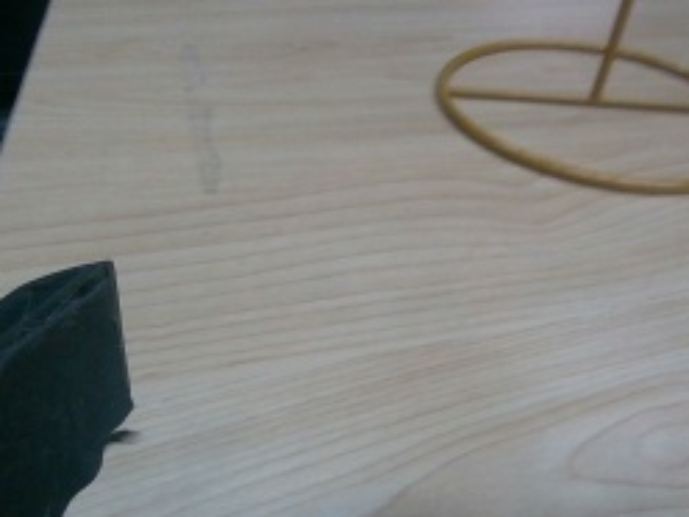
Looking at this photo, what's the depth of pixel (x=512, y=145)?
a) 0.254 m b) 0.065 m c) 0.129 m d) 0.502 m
a
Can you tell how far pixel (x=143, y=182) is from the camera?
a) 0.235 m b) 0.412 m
a
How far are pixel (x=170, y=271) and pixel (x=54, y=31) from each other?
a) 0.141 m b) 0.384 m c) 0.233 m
c
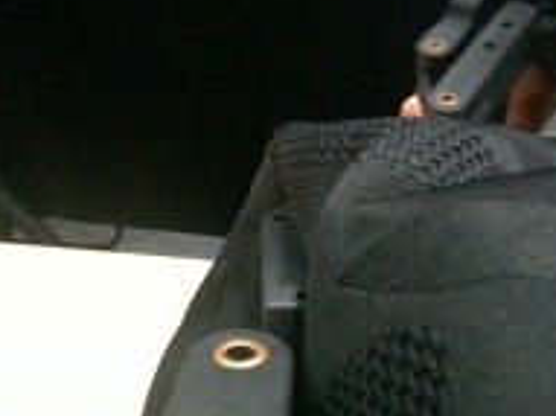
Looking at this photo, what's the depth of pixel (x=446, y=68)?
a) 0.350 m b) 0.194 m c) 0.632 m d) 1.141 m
b
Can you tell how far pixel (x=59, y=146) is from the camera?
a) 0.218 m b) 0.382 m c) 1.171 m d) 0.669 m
c
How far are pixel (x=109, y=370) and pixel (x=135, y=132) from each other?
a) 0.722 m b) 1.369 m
a
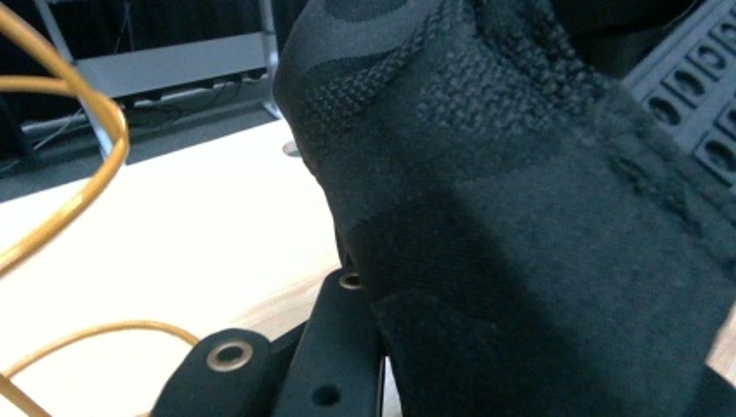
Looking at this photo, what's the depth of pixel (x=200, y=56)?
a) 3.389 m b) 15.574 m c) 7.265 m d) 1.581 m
d
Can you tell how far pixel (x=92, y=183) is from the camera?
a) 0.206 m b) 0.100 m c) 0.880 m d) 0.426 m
b
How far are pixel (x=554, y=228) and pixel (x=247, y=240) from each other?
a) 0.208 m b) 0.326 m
b
